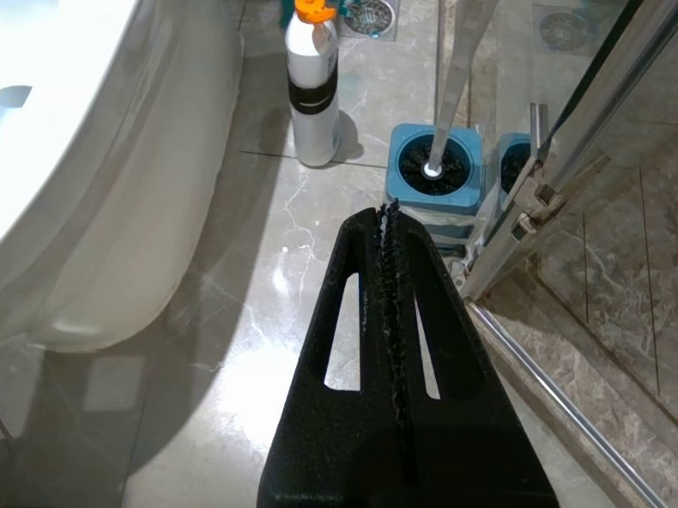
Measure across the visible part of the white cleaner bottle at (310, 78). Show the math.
True size ≈ 5.9 cm
Endpoints: (288, 78), (336, 78)
Apparent size = 336 − 288 = 48 px
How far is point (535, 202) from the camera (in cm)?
44.2
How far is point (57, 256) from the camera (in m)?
0.415
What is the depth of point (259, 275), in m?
0.739
